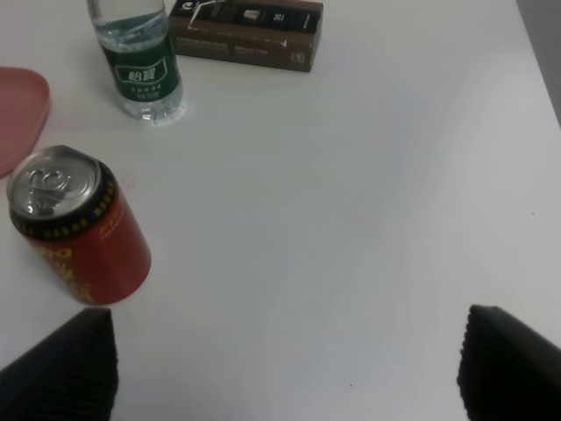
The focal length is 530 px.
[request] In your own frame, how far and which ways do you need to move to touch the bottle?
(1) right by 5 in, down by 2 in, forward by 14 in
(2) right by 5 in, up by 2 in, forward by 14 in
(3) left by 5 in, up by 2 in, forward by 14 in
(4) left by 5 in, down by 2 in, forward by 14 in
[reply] 3
